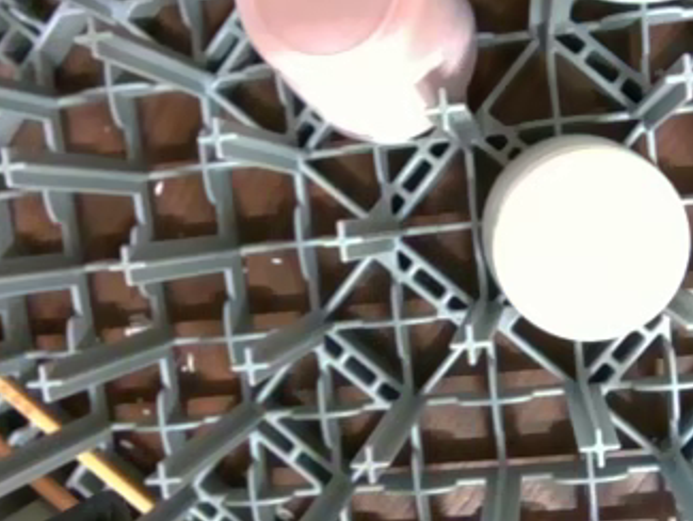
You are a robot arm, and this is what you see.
The z-distance from the camera to the surface at (75, 364) is 275 mm.
The estimated distance from the surface at (538, 319) to the surface at (352, 225) is 119 mm.
For the surface at (538, 319) versus the surface at (37, 216), closer to the camera is the surface at (538, 319).
From the viewpoint of this photo, the surface at (303, 387) is 323 mm away.
From where the picture was taken, the surface at (352, 225) is about 290 mm away.
When the surface at (523, 16) and the surface at (107, 41) are compared by camera distance, the farther is the surface at (523, 16).
The distance from the surface at (303, 387) to the surface at (75, 364) is 96 mm.
